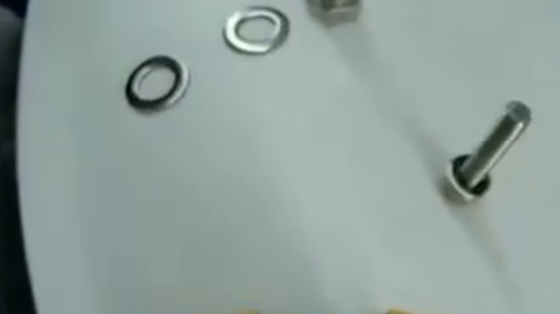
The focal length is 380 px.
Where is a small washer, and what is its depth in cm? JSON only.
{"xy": [280, 27], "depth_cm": 20.5}
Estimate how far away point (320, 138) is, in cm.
17.2
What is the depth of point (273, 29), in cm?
20.5
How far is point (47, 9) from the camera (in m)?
0.23
